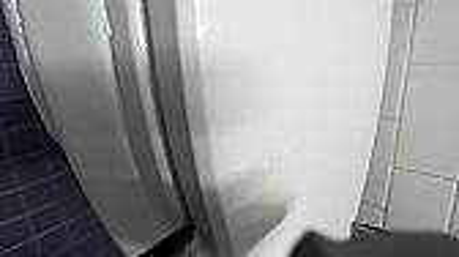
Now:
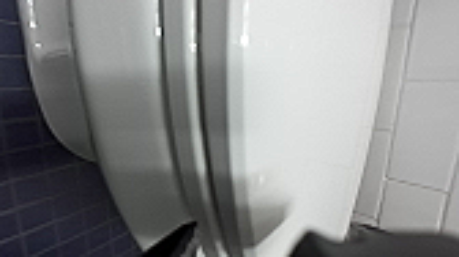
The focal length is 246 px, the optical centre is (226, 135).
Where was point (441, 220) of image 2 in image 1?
[452, 209]
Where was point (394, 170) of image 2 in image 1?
[402, 160]
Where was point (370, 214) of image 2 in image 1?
[378, 203]
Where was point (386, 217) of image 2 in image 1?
[395, 205]
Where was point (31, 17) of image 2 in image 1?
[19, 24]
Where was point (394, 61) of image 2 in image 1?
[399, 43]
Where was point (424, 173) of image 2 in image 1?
[434, 161]
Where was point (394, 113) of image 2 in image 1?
[400, 99]
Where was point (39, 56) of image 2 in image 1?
[32, 63]
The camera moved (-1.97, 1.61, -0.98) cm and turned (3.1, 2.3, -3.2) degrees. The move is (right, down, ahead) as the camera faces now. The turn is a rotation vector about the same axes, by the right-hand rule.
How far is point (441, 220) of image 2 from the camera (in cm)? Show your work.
In image 1: (452, 209)
Lens distortion: small
Without the rotation = (452, 209) rotated by (-3.1, -2.3, 3.2) degrees = (434, 233)
Shift in y = 233 - 220 = 13 px
Pixels from centre = 233 - 135 = 98 px
Depth = (focal length * move down - pixels from centre * move ahead) / shift = (246 * 1.61 - 98 * (-0.98)) / 13 = (396.06 - (-96.04)) / 13 = 492.1 / 13 = 37.9 cm
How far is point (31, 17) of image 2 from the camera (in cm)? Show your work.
In image 1: (19, 24)
Lens distortion: small
Without the rotation = (19, 24) rotated by (-3.1, -2.3, 3.2) degrees = (13, 24)
Shift in x = 13 - 31 = -18 px
Pixels from centre = 13 - 226 = -213 px
Depth = (focal length * move right - pixels from centre * move ahead) / shift = (246 * (-1.97) - (-213) * (-0.98)) / (-18) = (-484.62 - 208.74) / (-18) = -693.36 / (-18) = 38.5 cm
